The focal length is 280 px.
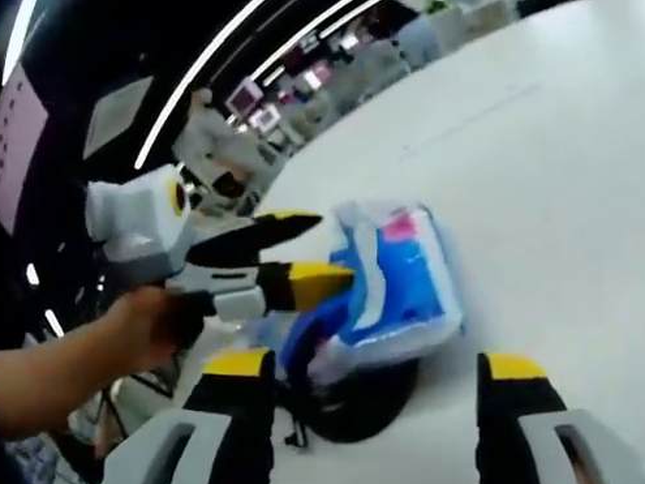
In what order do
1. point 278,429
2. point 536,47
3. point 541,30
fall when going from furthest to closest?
point 541,30
point 536,47
point 278,429

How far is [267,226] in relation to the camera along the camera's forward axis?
0.726 feet

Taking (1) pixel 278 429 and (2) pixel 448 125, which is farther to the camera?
(2) pixel 448 125

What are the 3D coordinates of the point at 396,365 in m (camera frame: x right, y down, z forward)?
(0.044, 0.078, 0.157)

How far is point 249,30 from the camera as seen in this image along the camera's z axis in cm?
403.5

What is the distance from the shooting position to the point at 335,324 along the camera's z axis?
19.3cm

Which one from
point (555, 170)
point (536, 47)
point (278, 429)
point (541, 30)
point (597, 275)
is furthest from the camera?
point (541, 30)

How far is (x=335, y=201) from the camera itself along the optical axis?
0.442 meters

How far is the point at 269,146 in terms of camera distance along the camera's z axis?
249.5 centimetres

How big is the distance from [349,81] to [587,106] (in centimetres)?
297.5

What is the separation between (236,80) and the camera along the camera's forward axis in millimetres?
4913

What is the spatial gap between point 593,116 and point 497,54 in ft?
1.395

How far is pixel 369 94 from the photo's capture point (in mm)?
2406

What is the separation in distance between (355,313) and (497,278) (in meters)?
0.100

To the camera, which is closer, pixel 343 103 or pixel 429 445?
pixel 429 445

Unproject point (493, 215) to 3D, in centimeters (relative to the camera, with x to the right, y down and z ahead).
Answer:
(13.6, -2.1, 19.2)

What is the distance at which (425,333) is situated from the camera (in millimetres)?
123

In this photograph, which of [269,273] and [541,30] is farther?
[541,30]

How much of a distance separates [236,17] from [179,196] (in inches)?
172.89

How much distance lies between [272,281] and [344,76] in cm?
311.9

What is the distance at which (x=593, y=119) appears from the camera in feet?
0.492

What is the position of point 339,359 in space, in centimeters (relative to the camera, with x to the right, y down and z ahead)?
(0.7, 6.0, 13.4)

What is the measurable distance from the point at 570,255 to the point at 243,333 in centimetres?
38.7
